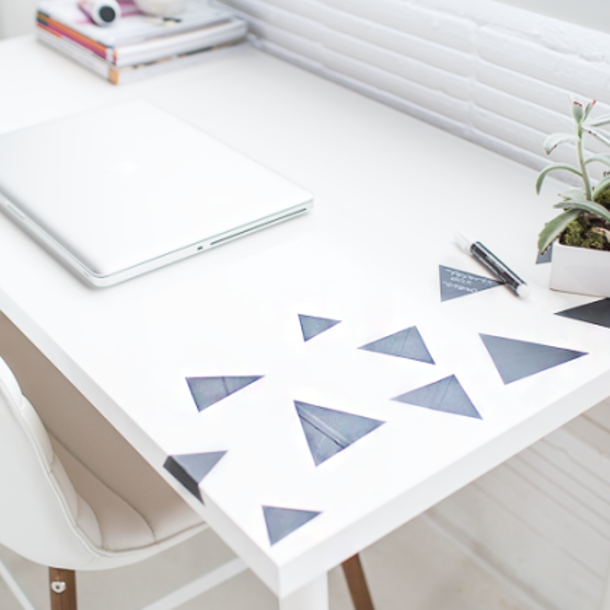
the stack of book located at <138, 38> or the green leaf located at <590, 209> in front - The green leaf.
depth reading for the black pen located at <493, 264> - 5.2ft.
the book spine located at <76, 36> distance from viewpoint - 7.3ft.
